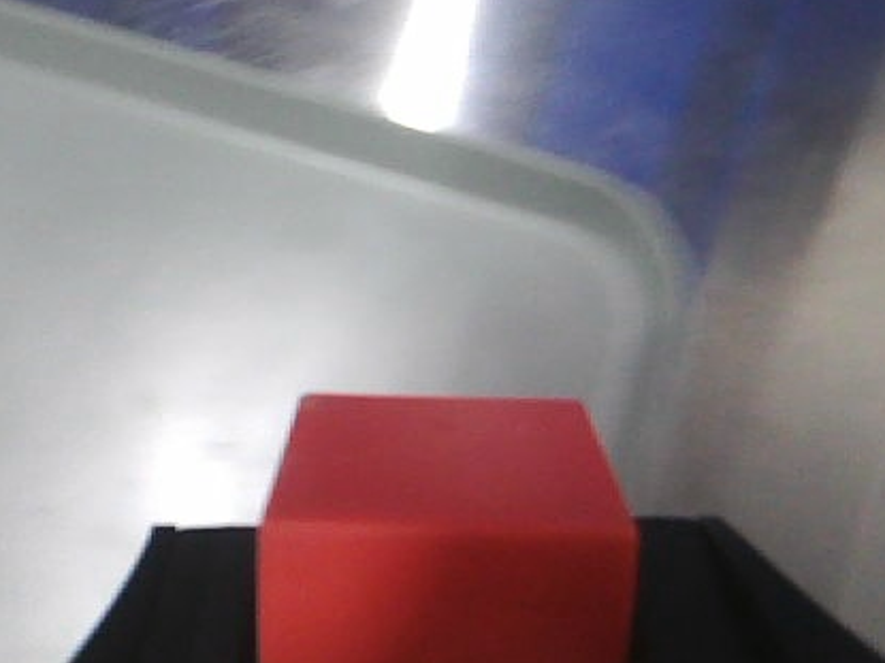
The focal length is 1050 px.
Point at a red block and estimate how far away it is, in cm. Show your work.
Pixel: (451, 538)
Edge pixels: (258, 615), (629, 624)
Apparent size = sqrt((629 - 258)**2 + (624 - 615)**2) = 371 px
Physical size ~ 3.1 cm
Distance from the camera = focal length * physical size / apparent size = 1050 * 3.1 / 371 = 8.8 cm
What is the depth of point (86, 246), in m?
0.242
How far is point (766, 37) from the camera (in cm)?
26.0
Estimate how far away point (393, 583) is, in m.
0.087
